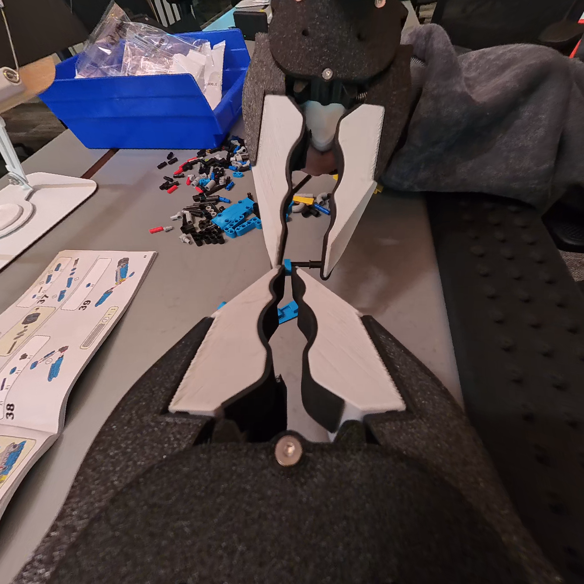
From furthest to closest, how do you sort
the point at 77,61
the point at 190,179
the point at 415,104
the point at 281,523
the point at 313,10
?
the point at 77,61, the point at 190,179, the point at 415,104, the point at 313,10, the point at 281,523

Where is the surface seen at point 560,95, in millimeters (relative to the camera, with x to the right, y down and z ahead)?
(219, -160, 200)

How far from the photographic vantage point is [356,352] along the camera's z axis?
0.262 feet

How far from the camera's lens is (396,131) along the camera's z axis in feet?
0.455

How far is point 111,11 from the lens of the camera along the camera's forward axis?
0.409m

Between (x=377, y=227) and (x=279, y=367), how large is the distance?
0.187 m

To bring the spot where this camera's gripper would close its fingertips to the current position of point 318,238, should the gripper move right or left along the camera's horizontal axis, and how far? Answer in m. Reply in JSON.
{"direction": "right", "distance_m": 0.029}

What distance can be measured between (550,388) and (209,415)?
0.693 ft

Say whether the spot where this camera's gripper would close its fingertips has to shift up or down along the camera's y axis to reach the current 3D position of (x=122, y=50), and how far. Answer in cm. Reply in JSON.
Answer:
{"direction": "up", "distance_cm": 37.9}

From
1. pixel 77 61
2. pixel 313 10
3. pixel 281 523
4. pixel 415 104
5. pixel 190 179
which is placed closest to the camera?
pixel 281 523

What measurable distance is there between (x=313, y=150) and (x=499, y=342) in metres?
0.197

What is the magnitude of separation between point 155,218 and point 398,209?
30.7 cm

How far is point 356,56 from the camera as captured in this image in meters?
0.133

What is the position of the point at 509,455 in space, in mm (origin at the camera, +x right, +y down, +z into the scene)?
(126, 95, 142)

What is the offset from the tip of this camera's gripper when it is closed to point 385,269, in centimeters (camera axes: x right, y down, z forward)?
(9.4, -0.8, 9.2)

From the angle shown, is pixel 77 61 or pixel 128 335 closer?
pixel 128 335

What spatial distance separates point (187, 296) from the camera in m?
0.249

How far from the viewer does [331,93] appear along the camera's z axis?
0.480ft

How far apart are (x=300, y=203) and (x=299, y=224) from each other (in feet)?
0.097

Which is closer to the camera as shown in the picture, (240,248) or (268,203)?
(268,203)

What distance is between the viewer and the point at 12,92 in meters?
0.256

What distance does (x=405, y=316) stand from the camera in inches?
8.46

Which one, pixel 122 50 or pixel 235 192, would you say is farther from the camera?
pixel 122 50

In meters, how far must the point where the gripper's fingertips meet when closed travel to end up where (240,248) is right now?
0.145

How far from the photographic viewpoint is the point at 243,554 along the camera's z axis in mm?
39

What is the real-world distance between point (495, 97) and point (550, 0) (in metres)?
1.142

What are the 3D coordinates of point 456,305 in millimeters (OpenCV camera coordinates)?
(137, 11, 204)
